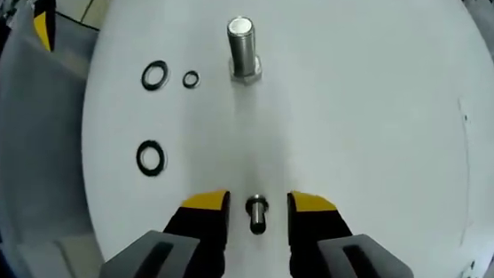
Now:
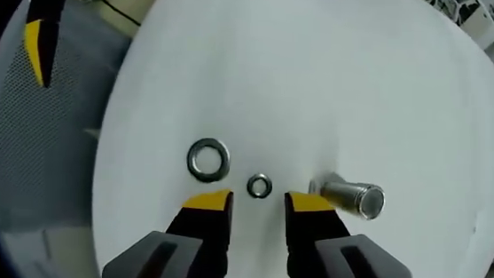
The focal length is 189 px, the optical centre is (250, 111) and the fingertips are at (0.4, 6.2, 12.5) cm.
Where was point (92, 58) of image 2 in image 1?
[67, 69]
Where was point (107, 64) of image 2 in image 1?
[78, 72]
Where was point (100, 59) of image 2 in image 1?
[73, 69]
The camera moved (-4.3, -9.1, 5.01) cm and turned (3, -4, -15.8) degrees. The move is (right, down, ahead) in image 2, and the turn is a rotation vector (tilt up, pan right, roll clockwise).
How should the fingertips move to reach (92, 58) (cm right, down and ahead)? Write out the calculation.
Same point in image 1: (67, 69)
Lens distortion: too large to triangulate
Depth ~ 14.7 cm
Right of the camera ~ -17.4 cm
Down from the camera ~ -5.9 cm
Offset = (right, down, depth) - fingertips = (-17.4, -5.9, 14.7) - (0.4, 6.2, 12.5) = (-17.8, -12.1, 2.2) cm
Between the fingers? no
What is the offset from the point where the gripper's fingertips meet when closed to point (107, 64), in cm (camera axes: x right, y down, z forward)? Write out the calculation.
Same point in image 1: (78, 72)
Lens distortion: too large to triangulate
Depth ~ 16.6 cm
Right of the camera ~ -16.4 cm
Down from the camera ~ -5.4 cm
Offset = (right, down, depth) - fingertips = (-16.4, -5.4, 16.6) - (0.4, 6.2, 12.5) = (-16.8, -11.6, 4.1) cm
Between the fingers? no
